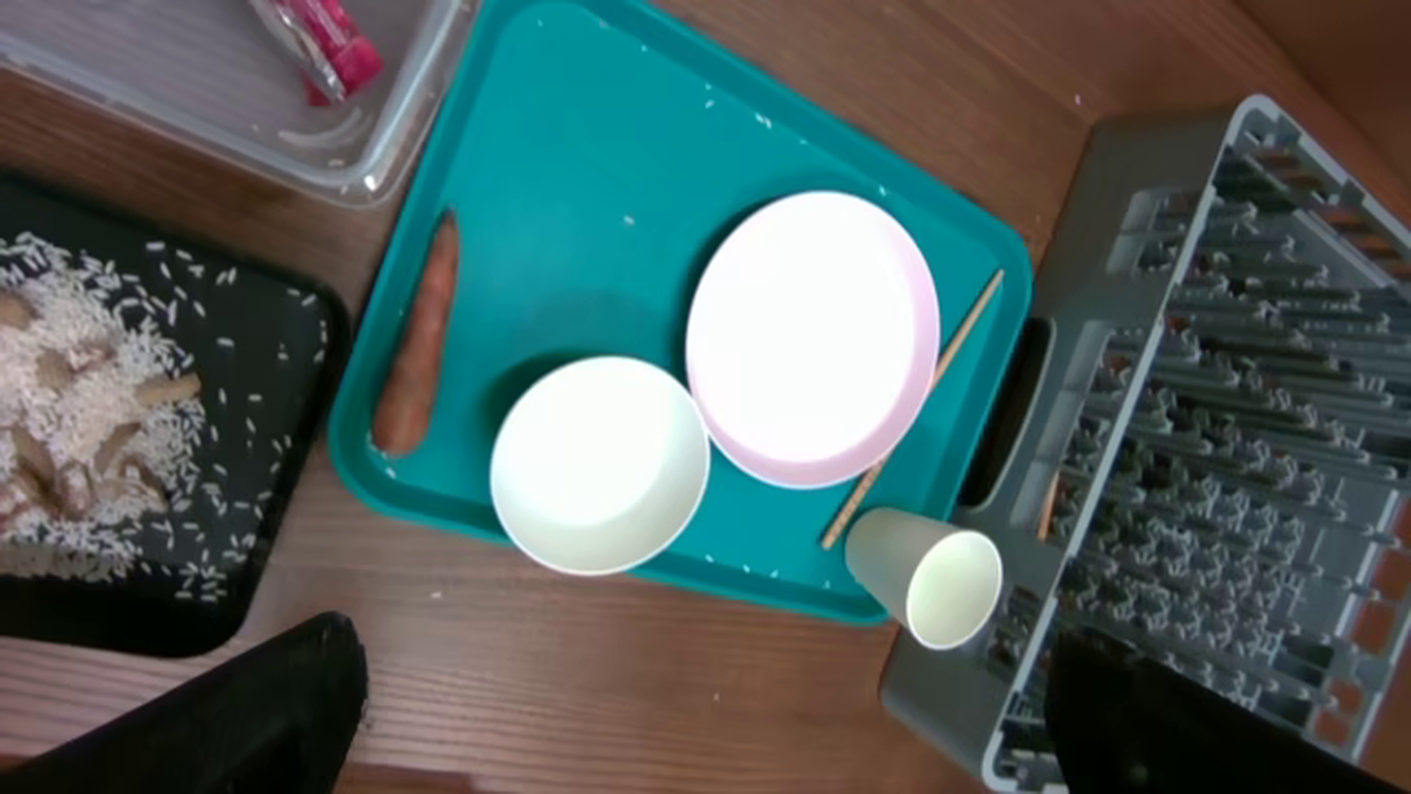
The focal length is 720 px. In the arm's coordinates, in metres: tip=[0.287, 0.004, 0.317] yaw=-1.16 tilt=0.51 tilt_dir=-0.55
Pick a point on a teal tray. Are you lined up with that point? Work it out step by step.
Teal tray: pixel (620, 135)
Going straight down, the gripper lands at: (458, 366)
Error right in the image ≈ 0.092 m
Error up in the image ≈ 0.126 m
Image right, in the arm's axes = (cos(yaw), sin(yaw)) = (cos(-1.16), sin(-1.16)) = (0.399, -0.917)
Image up, in the arm's axes = (-sin(yaw), cos(yaw)) = (0.917, 0.399)
Move = error right * image right + error up * image up = 0.092 * (0.399, -0.917) + 0.126 * (0.917, 0.399) = (0.152, -0.034) m
Goal = tip + move = (0.287, 0.004) + (0.152, -0.034) = (0.439, -0.030) m
Length of the move = sqrt(0.152^2 + (-0.034)^2) = 0.156 m
Lined up (within 0.02 m)? 0.156 >= 0.02, so no
